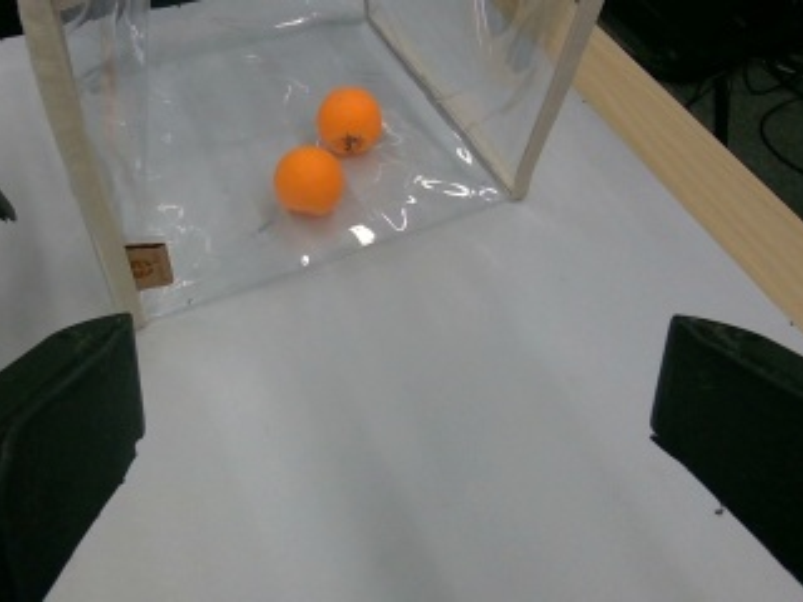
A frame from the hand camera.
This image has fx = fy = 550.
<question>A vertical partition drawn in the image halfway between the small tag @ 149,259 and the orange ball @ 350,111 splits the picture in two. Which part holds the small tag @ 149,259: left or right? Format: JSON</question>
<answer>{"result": "left"}</answer>
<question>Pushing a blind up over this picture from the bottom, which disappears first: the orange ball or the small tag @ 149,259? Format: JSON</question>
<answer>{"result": "the small tag"}</answer>
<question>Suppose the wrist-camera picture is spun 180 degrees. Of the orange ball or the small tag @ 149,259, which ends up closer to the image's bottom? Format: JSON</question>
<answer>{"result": "the orange ball"}</answer>
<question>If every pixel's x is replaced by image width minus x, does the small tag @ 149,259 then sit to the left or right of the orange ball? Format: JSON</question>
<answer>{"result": "right"}</answer>
